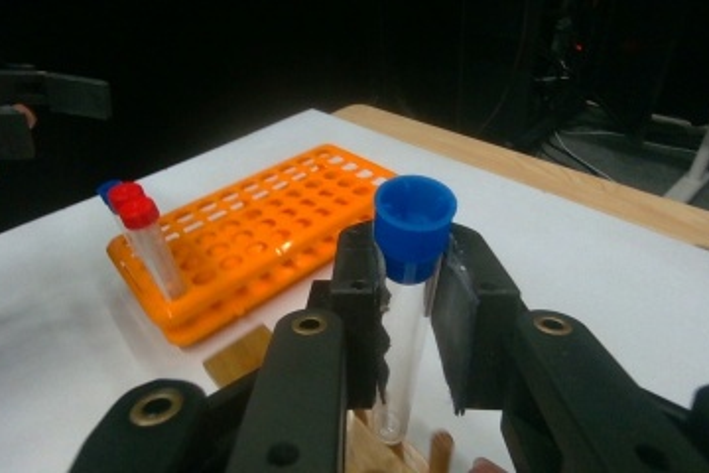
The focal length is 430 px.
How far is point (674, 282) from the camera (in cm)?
33.3
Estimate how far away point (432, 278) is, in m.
0.084
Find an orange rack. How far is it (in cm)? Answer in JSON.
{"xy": [253, 235], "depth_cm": 35.1}
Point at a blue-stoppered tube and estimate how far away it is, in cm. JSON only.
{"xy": [414, 200], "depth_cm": 7.6}
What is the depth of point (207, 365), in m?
0.204
